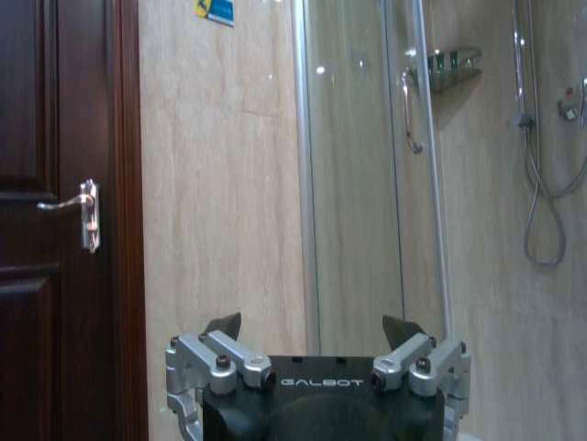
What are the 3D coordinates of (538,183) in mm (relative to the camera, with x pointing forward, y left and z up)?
(1181, -954, 110)

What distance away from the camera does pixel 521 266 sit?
4.014ft

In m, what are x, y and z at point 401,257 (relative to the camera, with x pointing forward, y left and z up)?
(0.732, -0.251, -0.068)

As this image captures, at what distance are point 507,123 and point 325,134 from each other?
33.56 inches

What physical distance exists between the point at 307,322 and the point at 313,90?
61.2 centimetres

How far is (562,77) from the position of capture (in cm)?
113.3

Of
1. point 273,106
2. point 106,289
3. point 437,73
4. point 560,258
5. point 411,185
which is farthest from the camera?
point 437,73

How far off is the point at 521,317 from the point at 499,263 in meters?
0.181

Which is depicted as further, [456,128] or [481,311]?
[456,128]

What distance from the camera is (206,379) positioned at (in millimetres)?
142

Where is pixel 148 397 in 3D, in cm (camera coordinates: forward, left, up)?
(76.2, 38.9, -34.2)

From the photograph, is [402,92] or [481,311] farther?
[481,311]

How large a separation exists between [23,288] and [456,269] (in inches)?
63.12

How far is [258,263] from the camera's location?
94.9 cm

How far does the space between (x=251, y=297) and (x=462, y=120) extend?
1203 millimetres

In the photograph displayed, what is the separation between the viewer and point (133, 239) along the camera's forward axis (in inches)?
29.84

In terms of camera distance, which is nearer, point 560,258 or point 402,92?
point 402,92

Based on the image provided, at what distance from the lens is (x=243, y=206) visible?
3.083ft

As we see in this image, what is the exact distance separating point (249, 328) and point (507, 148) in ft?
3.973

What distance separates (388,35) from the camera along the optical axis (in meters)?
0.771

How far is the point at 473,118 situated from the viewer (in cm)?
140.0

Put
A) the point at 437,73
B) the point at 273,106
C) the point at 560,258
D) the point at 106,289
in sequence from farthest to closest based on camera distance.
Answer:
the point at 437,73
the point at 560,258
the point at 273,106
the point at 106,289

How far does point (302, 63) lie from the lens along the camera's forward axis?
1.075 meters
